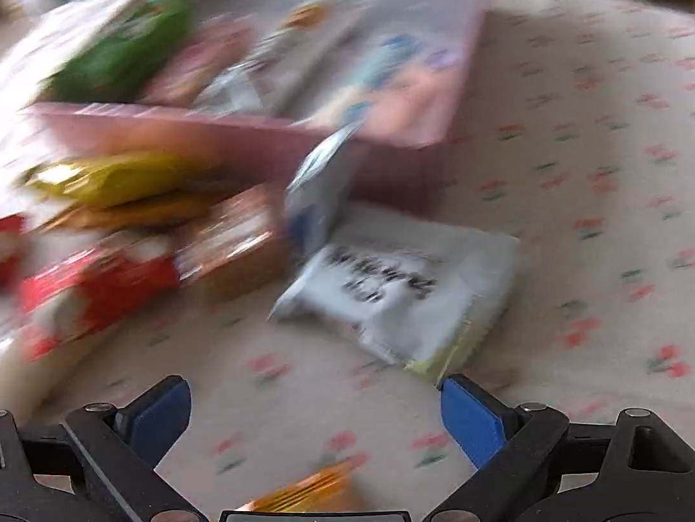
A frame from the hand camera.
**How wide does the white packet at (399, 293) measure (cm)? Return JSON.**
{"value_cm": 7.0}

**What is the Euclidean distance between the white packet at (399, 293) and the silver packet at (322, 190) (cm)? Return JSON.**
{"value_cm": 4.6}

**From where this photo was taken, how far away is the brown packet at (237, 242) (cm)? Return JSON.**
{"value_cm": 19.2}

